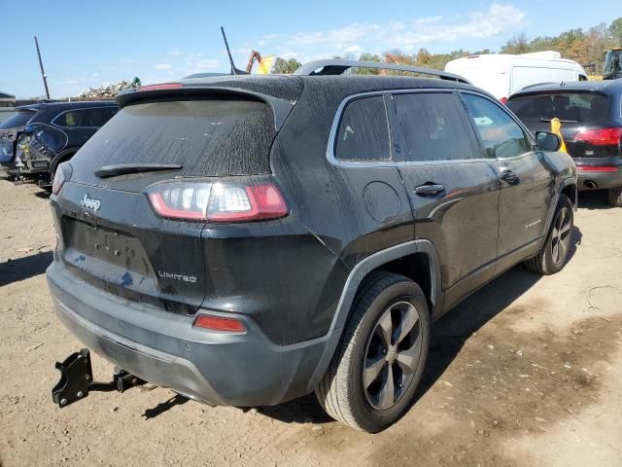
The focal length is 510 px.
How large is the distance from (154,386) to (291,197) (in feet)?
4.45

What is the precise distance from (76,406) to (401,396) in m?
1.91

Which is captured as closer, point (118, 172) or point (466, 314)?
point (118, 172)

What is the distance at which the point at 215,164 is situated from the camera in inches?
82.2

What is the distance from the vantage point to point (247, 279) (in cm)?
200

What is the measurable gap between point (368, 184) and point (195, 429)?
1.63m

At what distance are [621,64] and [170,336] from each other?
23.4m

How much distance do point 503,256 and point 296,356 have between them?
2.25 meters

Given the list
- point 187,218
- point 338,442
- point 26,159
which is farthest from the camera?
point 26,159

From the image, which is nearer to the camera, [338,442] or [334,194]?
[334,194]

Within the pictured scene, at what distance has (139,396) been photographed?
3.11 metres

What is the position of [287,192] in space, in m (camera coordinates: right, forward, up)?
(-0.10, 2.09, 0.17)

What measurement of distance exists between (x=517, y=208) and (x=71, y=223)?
3056 millimetres

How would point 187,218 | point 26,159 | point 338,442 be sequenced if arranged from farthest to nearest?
point 26,159 > point 338,442 > point 187,218

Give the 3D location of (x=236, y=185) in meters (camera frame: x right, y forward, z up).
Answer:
(-0.29, 2.02, 0.19)

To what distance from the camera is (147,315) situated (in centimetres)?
218

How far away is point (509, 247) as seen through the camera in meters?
3.86

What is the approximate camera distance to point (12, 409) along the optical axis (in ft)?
9.84

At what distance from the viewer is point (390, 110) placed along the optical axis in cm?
284

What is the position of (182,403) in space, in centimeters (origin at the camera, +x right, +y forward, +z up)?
(-77, 304, -101)

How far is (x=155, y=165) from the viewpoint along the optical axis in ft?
7.25

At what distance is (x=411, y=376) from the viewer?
2.88m

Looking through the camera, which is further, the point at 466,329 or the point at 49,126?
the point at 49,126
